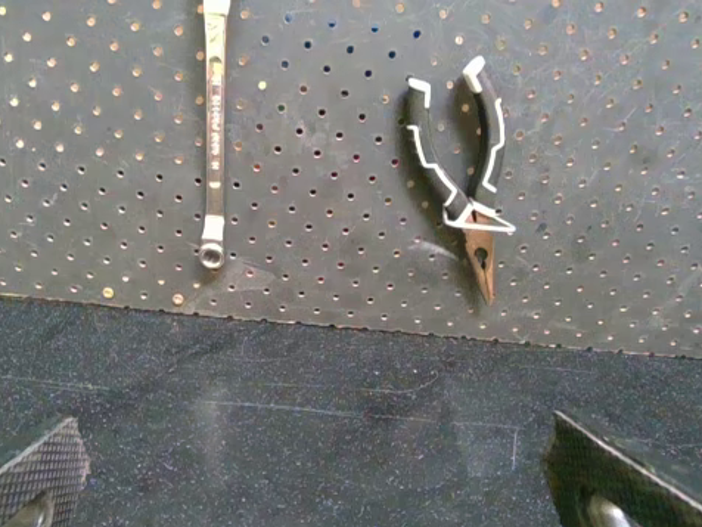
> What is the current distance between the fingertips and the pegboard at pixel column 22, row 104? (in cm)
29.9
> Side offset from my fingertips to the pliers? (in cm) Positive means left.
-9.5
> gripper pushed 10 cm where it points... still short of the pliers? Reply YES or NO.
YES
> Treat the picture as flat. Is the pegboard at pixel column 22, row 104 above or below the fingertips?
above
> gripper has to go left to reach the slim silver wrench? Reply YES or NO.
YES
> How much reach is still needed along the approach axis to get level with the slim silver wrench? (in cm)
22.5
